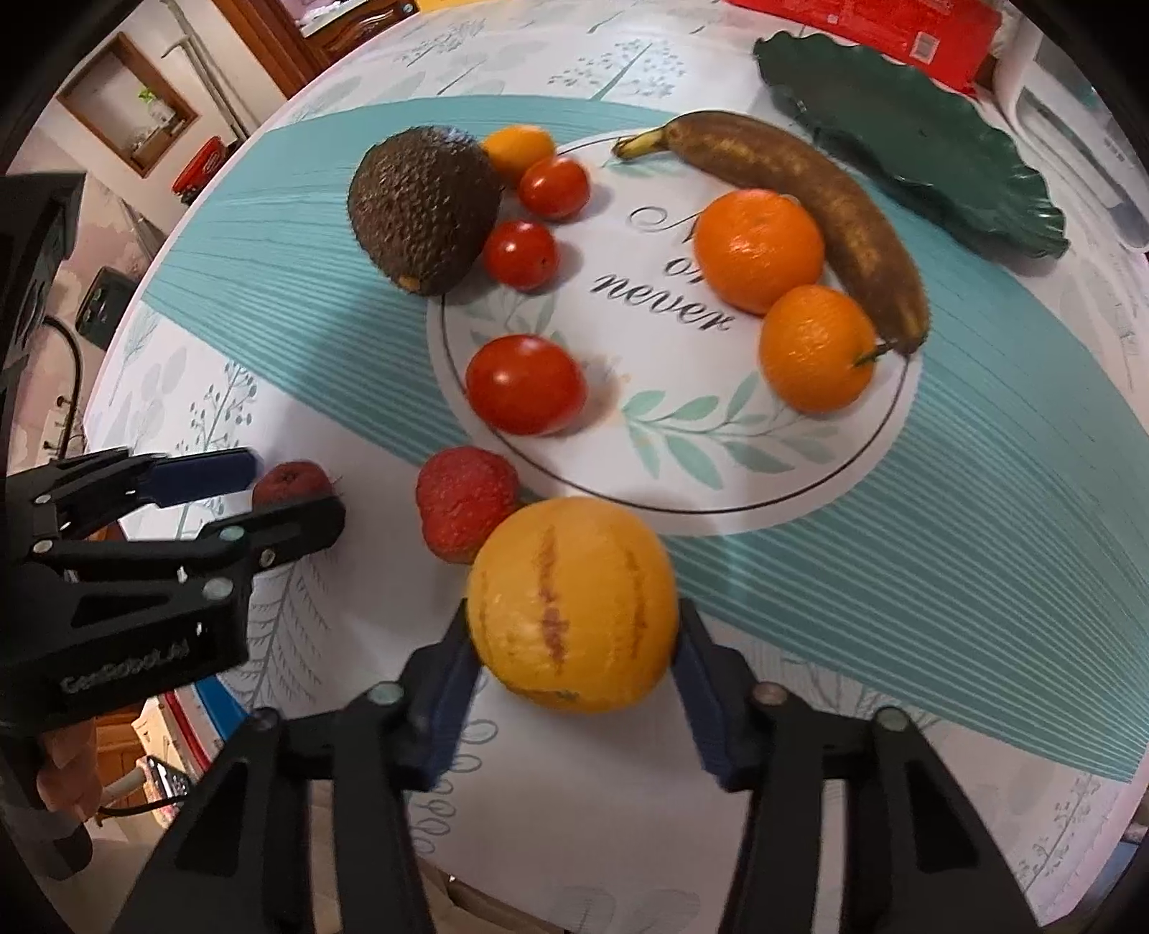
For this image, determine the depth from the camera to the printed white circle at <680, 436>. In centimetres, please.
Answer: The distance between the lens and the printed white circle at <680, 436> is 13.7cm.
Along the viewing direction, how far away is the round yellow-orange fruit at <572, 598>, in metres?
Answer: Looking through the camera, the round yellow-orange fruit at <572, 598> is about 0.087m away.
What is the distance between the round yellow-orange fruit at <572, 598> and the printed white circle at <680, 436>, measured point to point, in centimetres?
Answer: The printed white circle at <680, 436> lies at a distance from the round yellow-orange fruit at <572, 598> of about 7.2cm.
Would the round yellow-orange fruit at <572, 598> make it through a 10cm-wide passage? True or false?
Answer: true
